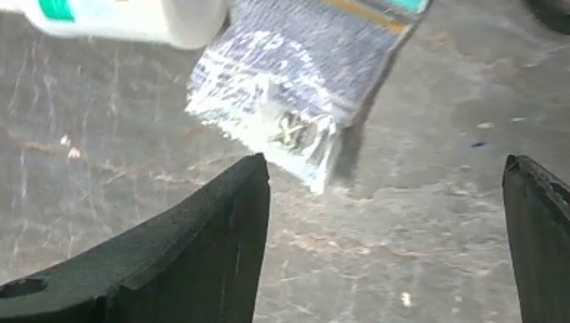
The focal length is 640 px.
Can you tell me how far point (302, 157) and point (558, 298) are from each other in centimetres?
14.6

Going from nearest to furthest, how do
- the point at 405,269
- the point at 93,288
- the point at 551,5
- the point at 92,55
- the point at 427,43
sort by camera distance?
the point at 93,288
the point at 551,5
the point at 427,43
the point at 405,269
the point at 92,55

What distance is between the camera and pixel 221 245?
0.11m

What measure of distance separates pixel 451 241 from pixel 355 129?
0.06 meters

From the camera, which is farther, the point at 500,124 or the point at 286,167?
the point at 286,167

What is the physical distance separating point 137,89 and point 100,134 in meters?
0.03

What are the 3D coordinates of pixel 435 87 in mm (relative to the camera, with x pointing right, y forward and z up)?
(55, 226, 27)

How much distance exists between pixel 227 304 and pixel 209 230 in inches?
0.73

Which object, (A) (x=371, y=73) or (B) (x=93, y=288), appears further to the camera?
(A) (x=371, y=73)

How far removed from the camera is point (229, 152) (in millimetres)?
269

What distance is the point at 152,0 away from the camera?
0.720 ft

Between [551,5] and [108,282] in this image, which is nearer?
[108,282]

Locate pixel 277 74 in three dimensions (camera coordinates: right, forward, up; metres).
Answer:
(-0.002, 0.231, 0.031)

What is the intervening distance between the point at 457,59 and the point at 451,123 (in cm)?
2.3

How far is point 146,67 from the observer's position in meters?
0.28

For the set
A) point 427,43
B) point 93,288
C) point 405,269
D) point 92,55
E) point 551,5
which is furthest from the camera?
point 92,55

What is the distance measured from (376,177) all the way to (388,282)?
1.63 inches

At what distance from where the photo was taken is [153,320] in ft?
0.28

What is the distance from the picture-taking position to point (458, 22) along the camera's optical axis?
8.56 inches

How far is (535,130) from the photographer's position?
213 mm

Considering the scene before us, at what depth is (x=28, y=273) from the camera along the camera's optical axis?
332 mm

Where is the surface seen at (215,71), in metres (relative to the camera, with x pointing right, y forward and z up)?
(-0.024, 0.235, 0.033)

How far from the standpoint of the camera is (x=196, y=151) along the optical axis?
0.28 metres
